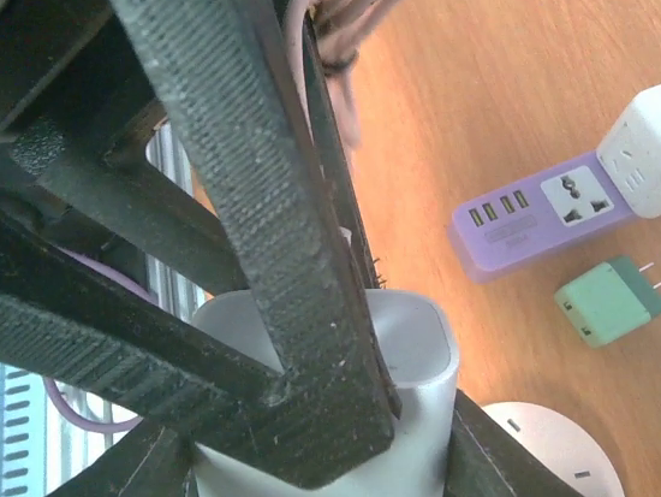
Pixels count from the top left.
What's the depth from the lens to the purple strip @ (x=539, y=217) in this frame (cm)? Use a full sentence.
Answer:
The camera is separated from the purple strip @ (x=539, y=217) by 29.7 centimeters.
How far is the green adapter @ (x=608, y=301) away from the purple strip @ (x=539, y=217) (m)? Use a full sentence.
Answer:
The distance separating the green adapter @ (x=608, y=301) and the purple strip @ (x=539, y=217) is roughly 0.064 meters.
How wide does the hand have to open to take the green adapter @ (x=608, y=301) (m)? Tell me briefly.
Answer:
The green adapter @ (x=608, y=301) is approximately 0.049 meters in width.
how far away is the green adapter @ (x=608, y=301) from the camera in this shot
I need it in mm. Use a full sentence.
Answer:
Seen from the camera, the green adapter @ (x=608, y=301) lies at a depth of 279 millimeters.
